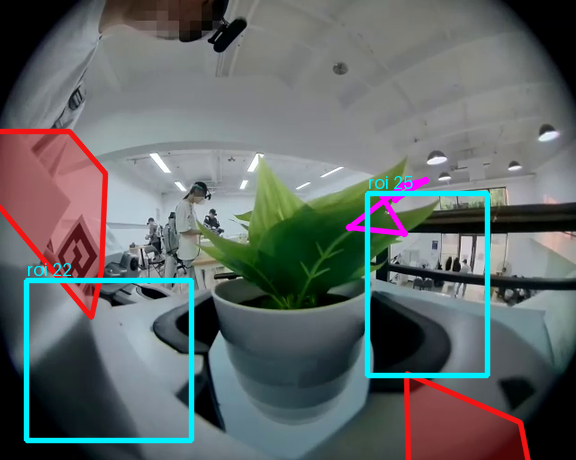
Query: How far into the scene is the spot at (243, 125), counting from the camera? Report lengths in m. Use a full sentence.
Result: The camera's distance to the spot at (243, 125) comes out to 1.59 m.
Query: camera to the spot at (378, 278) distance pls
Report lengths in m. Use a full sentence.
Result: The spot at (378, 278) sits 0.54 m from the camera.
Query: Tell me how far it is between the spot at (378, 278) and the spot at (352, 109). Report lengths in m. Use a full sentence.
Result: Measured point to point, the spot at (378, 278) and the spot at (352, 109) are 3.78 m apart.
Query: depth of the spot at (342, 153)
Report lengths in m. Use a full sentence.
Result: Looking through the camera, the spot at (342, 153) is about 2.62 m away.
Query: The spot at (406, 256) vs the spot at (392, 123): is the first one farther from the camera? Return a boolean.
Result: true
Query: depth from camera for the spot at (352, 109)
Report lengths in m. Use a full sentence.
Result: The spot at (352, 109) has a depth from the camera of 2.49 m.
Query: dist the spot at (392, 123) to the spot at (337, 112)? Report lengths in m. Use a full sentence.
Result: The spot at (392, 123) and the spot at (337, 112) are 1.83 m apart.
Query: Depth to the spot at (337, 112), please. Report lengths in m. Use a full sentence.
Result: Seen from the camera, the spot at (337, 112) lies at a depth of 2.41 m.
